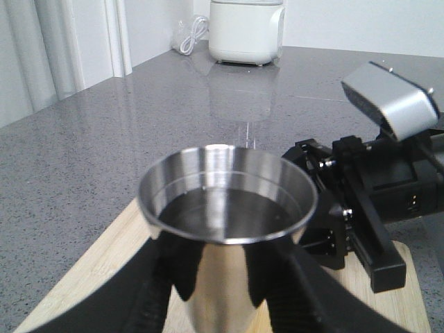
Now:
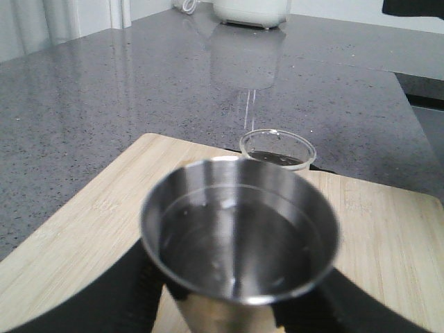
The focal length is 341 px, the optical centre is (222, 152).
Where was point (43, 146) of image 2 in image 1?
[50, 209]
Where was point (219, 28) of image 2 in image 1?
[215, 68]
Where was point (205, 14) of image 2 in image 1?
[202, 53]
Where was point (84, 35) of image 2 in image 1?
[89, 86]
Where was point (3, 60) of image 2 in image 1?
[14, 119]
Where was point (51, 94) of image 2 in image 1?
[58, 153]
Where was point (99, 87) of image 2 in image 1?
[101, 142]
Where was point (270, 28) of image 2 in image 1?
[263, 65]
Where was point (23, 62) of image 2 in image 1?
[33, 120]
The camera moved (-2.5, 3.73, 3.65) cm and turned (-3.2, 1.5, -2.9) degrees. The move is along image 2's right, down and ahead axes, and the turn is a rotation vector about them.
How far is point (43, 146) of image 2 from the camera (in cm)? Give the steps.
Same point in image 1: (50, 209)
Lens distortion: small
With the camera's turn undone = (50, 209) rotated by (3.2, -1.5, 2.9) degrees = (38, 181)
Shift in y = 181 - 146 = 35 px
Pixels from centre = 181 - 152 = 29 px
Depth = (focal length * move down - pixels from centre * move ahead) / shift = (341 * 3.73 - 29 * 3.65) / 35 = (1271.93 - 105.85) / 35 = 1166.08 / 35 = 33.3 cm
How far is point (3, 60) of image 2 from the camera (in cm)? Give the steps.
Same point in image 1: (14, 119)
Lens distortion: small
With the camera's turn undone = (14, 119) rotated by (3.2, -1.5, 2.9) degrees = (2, 88)
Shift in y = 88 - 60 = 28 px
Pixels from centre = 88 - 152 = -64 px
Depth = (focal length * move down - pixels from centre * move ahead) / shift = (341 * 3.73 - (-64) * 3.65) / 28 = (1271.93 - (-233.6)) / 28 = 1505.53 / 28 = 53.8 cm
